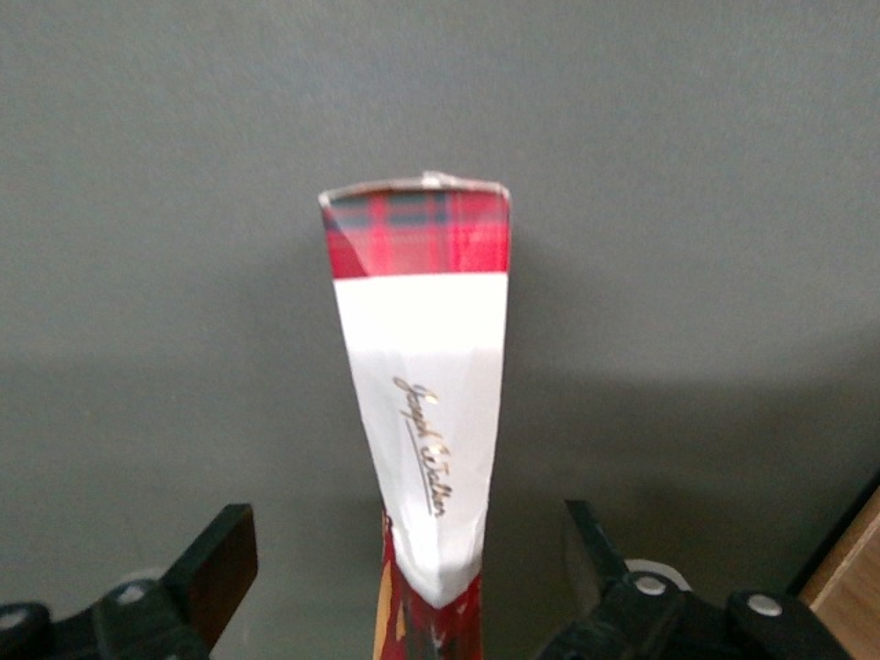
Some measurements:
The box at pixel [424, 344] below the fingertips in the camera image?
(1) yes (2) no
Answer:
2
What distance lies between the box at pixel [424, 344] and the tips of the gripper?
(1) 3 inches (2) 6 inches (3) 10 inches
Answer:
1
